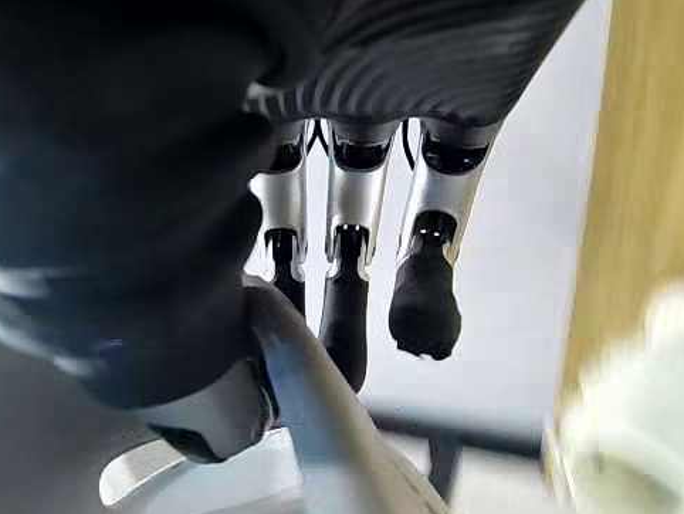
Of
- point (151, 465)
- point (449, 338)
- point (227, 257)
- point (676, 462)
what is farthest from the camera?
point (676, 462)

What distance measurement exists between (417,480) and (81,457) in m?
0.065

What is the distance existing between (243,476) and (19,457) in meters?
0.045

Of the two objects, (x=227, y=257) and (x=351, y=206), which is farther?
(x=351, y=206)

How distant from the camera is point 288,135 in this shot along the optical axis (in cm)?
8.8

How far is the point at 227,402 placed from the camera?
0.224 feet

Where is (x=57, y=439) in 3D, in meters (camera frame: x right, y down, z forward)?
(-0.049, 0.032, 0.069)

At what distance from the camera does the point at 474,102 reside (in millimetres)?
65

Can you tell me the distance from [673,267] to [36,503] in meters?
0.287

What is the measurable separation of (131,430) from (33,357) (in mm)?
24

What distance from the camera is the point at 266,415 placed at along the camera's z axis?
81 mm

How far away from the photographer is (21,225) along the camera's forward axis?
0.124 ft

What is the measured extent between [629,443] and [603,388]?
0.111 feet

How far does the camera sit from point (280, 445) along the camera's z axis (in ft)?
0.289

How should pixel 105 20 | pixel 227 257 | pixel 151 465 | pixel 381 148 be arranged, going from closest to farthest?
pixel 105 20 < pixel 227 257 < pixel 151 465 < pixel 381 148

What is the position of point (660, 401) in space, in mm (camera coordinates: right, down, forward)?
(139, 63, 192)

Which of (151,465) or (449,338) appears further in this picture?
(449,338)

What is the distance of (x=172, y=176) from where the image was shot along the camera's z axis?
0.139 feet

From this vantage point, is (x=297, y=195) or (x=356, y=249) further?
(x=356, y=249)

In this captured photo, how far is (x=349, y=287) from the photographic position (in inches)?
5.86

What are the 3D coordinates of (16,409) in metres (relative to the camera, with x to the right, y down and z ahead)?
(-0.053, 0.025, 0.064)

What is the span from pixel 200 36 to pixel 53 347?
0.129 feet

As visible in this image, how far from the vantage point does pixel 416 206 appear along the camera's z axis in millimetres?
134
